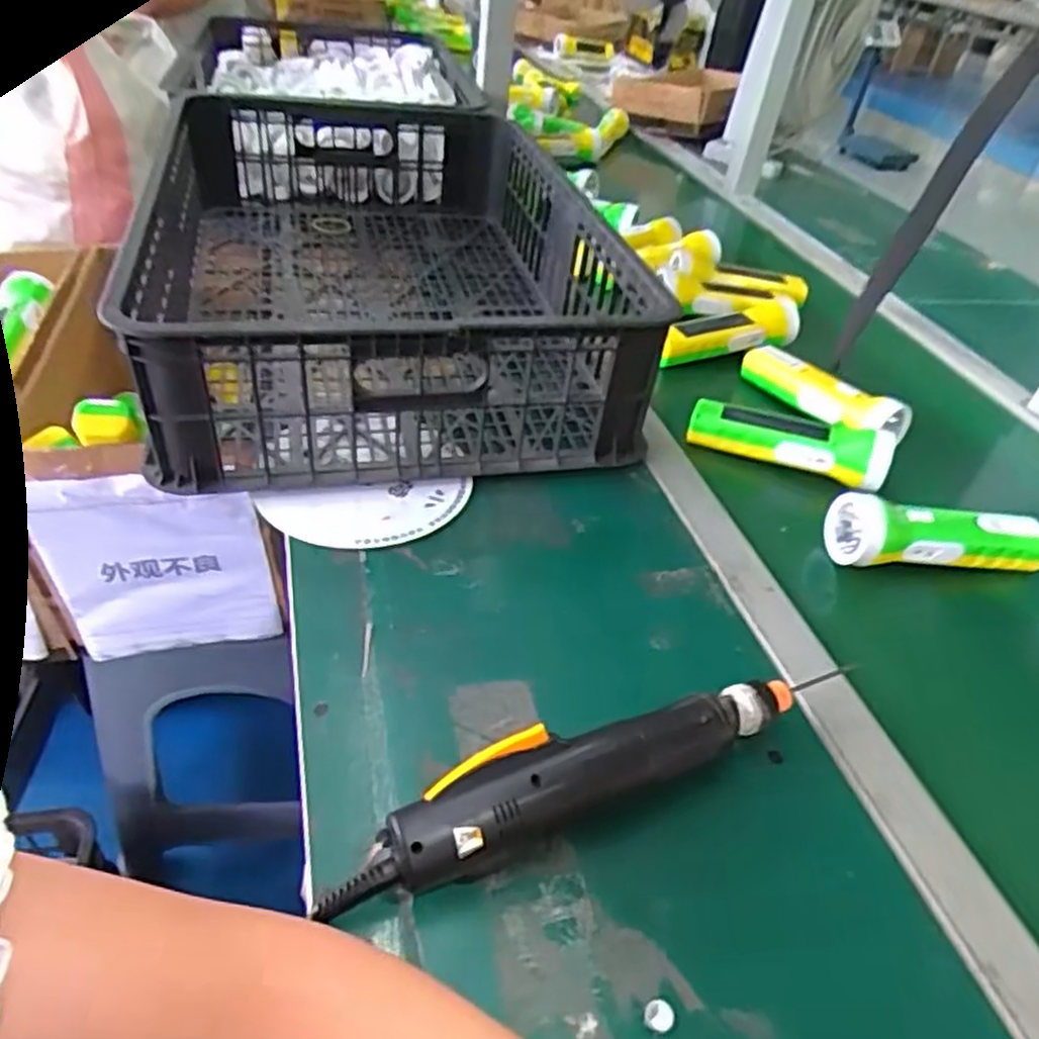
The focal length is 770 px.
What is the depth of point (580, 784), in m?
0.391
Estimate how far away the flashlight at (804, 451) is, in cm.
67.6
